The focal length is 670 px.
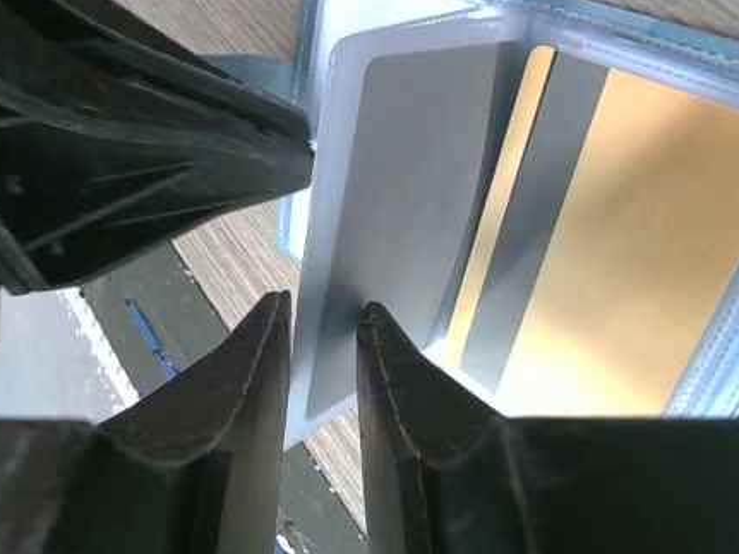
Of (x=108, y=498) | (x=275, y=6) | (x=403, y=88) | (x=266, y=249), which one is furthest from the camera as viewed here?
(x=266, y=249)

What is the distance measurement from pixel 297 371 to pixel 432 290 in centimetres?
4.6

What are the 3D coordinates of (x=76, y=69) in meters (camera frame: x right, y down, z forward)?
(-0.059, -0.042, 0.130)

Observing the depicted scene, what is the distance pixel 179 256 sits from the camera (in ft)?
0.975

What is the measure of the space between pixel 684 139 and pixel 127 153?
118 millimetres

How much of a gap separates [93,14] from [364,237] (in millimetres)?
78

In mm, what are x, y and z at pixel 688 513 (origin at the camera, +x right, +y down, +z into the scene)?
(15, 11, 34)

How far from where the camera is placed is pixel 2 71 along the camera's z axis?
0.359 feet

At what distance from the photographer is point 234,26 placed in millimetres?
227

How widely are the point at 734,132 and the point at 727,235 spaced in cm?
1.9

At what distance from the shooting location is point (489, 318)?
168 mm

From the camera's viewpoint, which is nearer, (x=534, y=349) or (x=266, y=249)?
(x=534, y=349)

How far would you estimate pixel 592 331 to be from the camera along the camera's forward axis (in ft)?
0.488

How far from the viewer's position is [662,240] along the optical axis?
0.133 meters

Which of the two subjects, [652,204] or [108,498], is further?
[652,204]

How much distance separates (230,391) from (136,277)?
25.8 centimetres

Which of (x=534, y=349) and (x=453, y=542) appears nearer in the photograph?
(x=453, y=542)

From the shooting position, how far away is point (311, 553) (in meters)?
0.282

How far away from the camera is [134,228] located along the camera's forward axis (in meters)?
0.179

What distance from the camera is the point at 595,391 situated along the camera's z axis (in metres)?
0.153

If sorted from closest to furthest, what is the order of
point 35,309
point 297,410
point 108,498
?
1. point 108,498
2. point 297,410
3. point 35,309

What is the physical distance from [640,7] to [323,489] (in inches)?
7.93

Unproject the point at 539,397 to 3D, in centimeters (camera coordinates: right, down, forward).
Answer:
(4.0, 2.8, 16.5)
